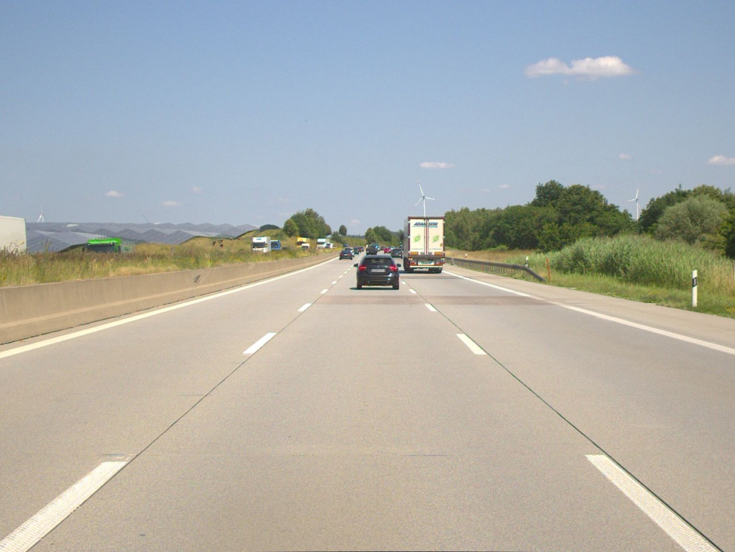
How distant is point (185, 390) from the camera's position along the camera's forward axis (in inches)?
674

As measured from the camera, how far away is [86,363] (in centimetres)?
2121

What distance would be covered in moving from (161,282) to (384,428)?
1191 inches

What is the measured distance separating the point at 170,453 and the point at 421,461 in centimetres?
193

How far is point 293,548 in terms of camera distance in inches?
319

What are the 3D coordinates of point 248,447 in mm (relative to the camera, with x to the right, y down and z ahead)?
(-924, 1323, 12252)

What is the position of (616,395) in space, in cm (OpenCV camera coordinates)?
(266, 127, 1683)

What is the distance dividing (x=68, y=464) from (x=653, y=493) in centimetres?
417

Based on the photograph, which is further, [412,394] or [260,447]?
[412,394]

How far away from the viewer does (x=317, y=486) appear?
33.4 feet

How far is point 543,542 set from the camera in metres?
8.38

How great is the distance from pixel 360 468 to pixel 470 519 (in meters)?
2.17

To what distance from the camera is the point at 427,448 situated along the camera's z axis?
1227 cm

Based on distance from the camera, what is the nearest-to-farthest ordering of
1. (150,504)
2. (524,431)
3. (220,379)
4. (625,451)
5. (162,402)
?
(150,504) → (625,451) → (524,431) → (162,402) → (220,379)

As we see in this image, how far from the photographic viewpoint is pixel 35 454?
1179cm

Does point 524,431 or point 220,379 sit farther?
point 220,379

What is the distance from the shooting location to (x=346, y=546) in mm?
8222

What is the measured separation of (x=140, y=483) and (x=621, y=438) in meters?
4.36

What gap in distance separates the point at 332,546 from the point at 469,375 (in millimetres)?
11447

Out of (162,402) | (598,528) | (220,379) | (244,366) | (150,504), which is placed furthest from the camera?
(244,366)

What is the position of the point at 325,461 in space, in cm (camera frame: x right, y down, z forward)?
(-30, 133, 1145)

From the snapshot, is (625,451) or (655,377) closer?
(625,451)

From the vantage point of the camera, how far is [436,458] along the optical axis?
38.2 feet
